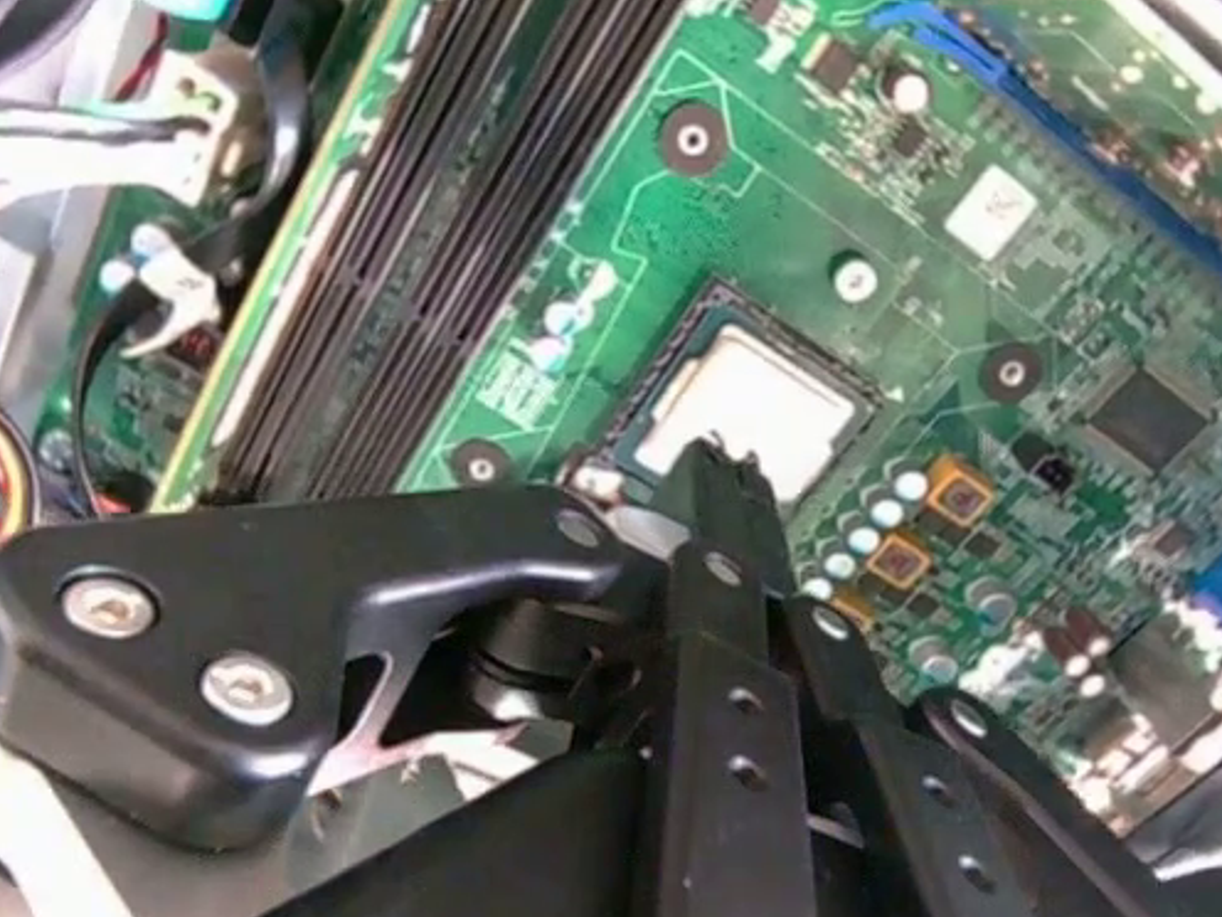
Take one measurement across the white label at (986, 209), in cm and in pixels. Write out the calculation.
Physical size ≈ 1.1 cm
Edges: (968, 194), (1016, 233)
Apparent size = sqrt((1016 - 968)^2 + (233 - 194)^2) = 62 px
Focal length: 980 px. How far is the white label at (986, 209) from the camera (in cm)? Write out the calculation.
Depth = focal length * physical size / apparent size = 980 * 1.1 / 62 = 17.4 cm
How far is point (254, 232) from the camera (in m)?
0.15
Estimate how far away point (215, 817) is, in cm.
6.8
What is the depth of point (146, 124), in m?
0.14
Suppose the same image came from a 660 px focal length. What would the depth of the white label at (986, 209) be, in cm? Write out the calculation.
Depth = focal length * physical size / apparent size = 660 * 1.1 / 62 = 11.7 cm
